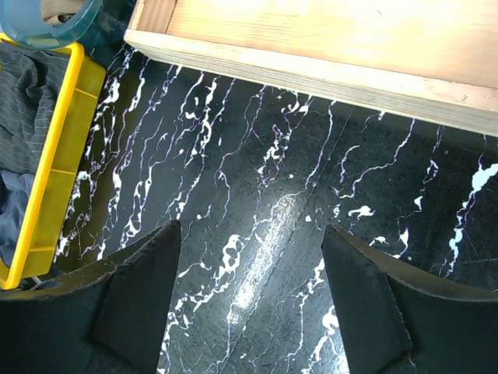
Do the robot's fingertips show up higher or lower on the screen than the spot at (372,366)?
higher

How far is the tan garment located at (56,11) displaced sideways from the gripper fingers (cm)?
left: 25.4

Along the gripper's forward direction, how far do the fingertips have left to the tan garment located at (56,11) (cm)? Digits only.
35.5

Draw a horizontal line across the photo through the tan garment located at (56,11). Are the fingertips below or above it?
below

